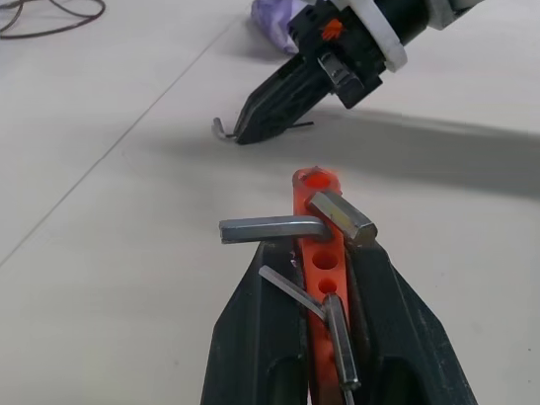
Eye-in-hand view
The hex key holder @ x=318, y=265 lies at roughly 75 millimetres from the camera.
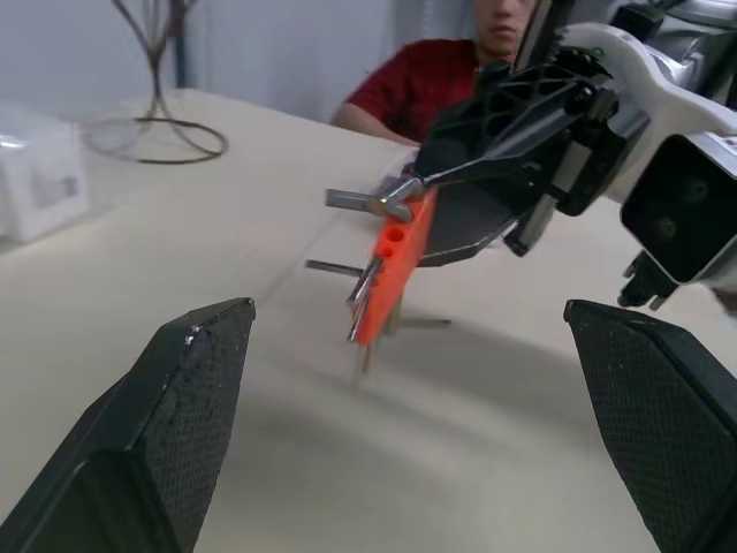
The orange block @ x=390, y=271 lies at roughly 108 millimetres from the camera.
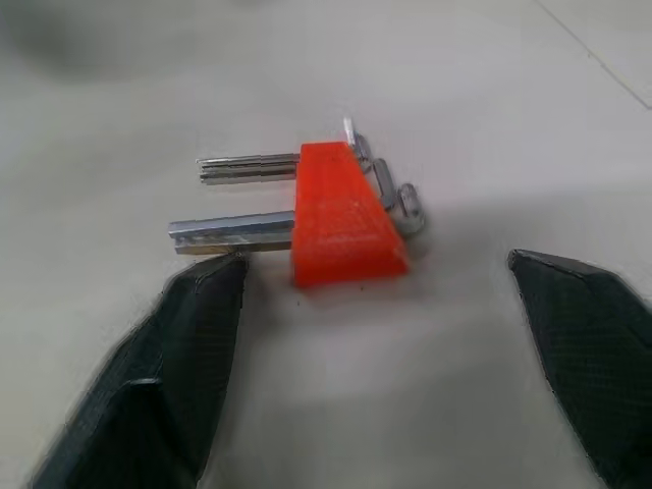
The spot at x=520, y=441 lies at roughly 80 millimetres from the camera.
